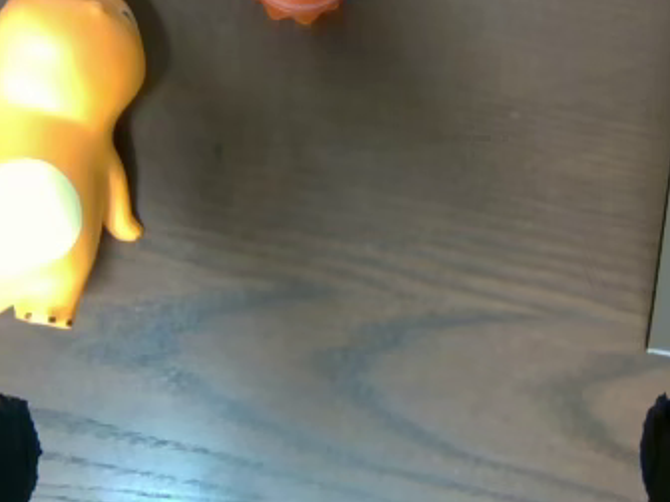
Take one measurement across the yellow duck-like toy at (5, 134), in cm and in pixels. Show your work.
Physical size ≈ 11.6 cm
Edge pixels: (2, 310), (9, 1)
Apparent size = sqrt((9 - 2)^2 + (310 - 1)^2) = 309 px
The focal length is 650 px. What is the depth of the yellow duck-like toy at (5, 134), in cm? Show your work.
Distance = focal length * physical size / apparent size = 650 * 11.6 / 309 = 24.4 cm
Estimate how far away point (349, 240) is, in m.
0.309
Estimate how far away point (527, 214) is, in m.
0.323
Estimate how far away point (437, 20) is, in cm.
32.9
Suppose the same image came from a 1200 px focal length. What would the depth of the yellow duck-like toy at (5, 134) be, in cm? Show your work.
Distance = focal length * physical size / apparent size = 1200 * 11.6 / 309 = 45.0 cm
